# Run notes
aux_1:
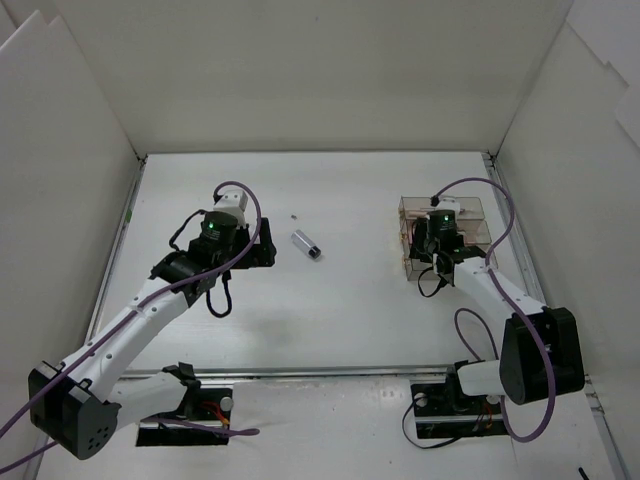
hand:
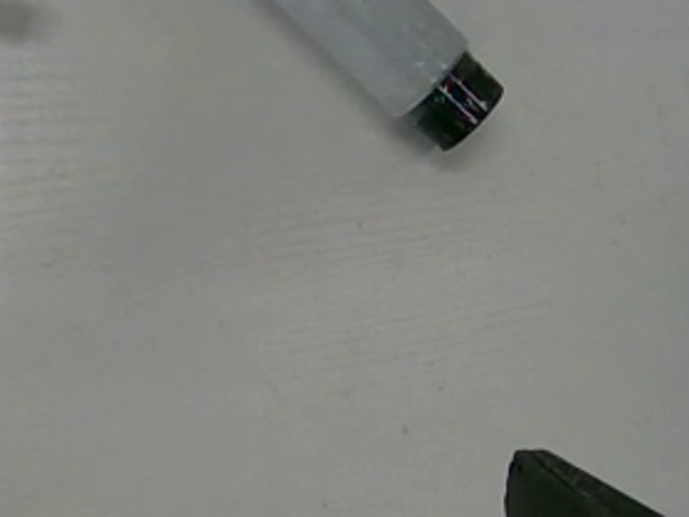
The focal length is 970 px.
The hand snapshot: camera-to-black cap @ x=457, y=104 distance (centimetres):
32.2
